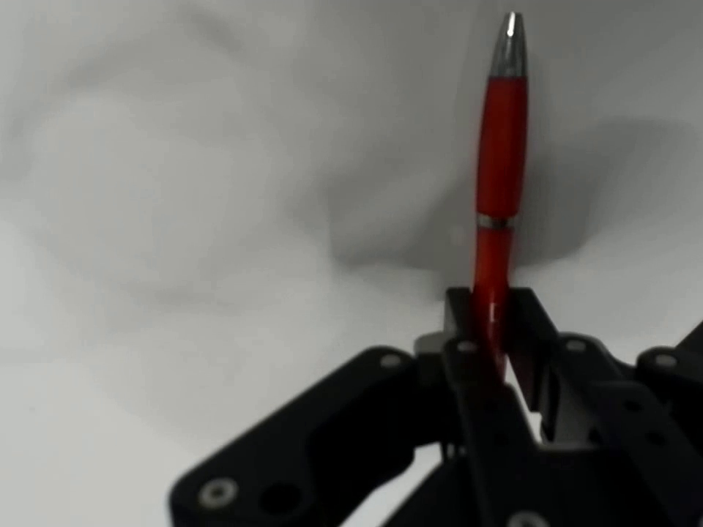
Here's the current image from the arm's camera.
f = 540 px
The point at (560, 27) appears at a camera distance of 152 millimeters.
When the point at (589, 341) and the point at (97, 293) are compared by camera distance, the farther is the point at (97, 293).
The range from the camera to the point at (683, 449) is 82 millimeters.
